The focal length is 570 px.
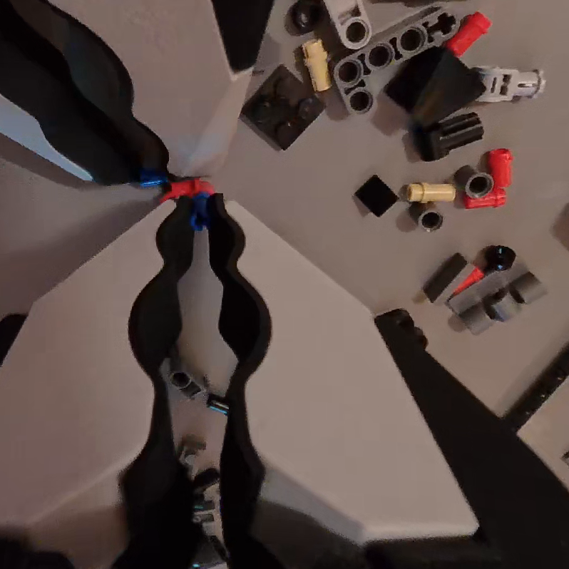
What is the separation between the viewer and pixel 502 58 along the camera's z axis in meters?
0.15

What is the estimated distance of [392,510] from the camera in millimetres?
69

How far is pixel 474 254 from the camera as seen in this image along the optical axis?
0.598ft

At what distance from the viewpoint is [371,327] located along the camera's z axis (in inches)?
3.77

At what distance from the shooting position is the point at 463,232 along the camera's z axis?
0.18m

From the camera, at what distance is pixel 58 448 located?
6.9 cm

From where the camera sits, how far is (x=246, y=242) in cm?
11.3
